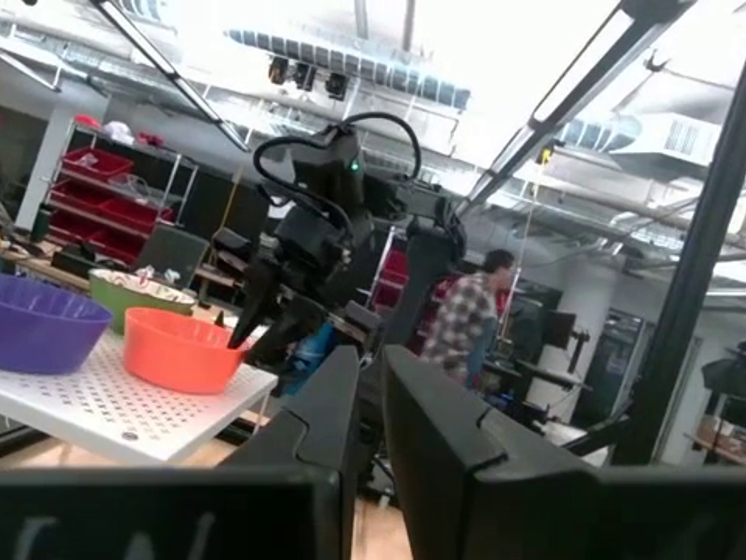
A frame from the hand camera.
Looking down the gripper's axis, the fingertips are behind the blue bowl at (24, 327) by 21.0 centimetres.
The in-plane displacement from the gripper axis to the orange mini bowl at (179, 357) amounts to 13.5 centimetres left and 14.5 centimetres down.
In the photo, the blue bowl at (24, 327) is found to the left of the gripper.
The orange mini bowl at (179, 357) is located 34.2 centimetres from the end effector's fingertips.
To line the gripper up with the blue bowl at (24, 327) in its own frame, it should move 21.6 centimetres left and 8.7 centimetres down.
